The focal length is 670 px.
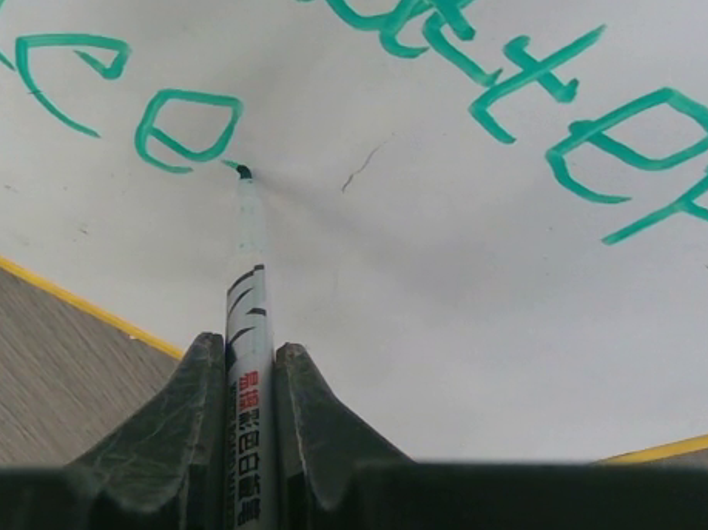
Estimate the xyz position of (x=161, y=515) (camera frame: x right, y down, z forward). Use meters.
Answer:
(-0.015, 0.020, 0.051)

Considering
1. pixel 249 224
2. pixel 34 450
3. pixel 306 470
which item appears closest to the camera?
pixel 306 470

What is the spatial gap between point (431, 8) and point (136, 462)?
0.331 feet

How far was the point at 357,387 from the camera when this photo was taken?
10.10 inches

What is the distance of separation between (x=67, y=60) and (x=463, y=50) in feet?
0.31

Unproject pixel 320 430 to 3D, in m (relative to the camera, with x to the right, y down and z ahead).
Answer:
(-0.005, 0.023, 0.093)

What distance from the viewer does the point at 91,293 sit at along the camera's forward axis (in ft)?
0.79

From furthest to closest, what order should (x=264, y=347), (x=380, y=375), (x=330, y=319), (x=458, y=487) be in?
(x=380, y=375) > (x=330, y=319) > (x=264, y=347) > (x=458, y=487)

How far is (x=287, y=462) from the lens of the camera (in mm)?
92

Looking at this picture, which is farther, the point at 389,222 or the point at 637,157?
the point at 389,222

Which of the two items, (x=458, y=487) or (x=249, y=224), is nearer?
(x=458, y=487)

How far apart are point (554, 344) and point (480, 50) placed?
0.342ft

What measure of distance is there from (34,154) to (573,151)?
0.478 feet

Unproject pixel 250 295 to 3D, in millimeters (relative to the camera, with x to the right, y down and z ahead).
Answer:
(-23, 7, 146)

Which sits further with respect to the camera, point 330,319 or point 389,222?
point 330,319

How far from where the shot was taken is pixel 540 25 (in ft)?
0.43

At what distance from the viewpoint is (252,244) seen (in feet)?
0.51

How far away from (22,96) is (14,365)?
0.15 metres

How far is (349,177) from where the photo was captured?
0.564ft

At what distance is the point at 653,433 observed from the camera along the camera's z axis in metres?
0.24

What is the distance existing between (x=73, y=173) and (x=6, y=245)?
0.06 meters

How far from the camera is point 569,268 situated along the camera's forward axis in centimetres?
18.3

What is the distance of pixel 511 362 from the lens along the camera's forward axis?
0.22 meters
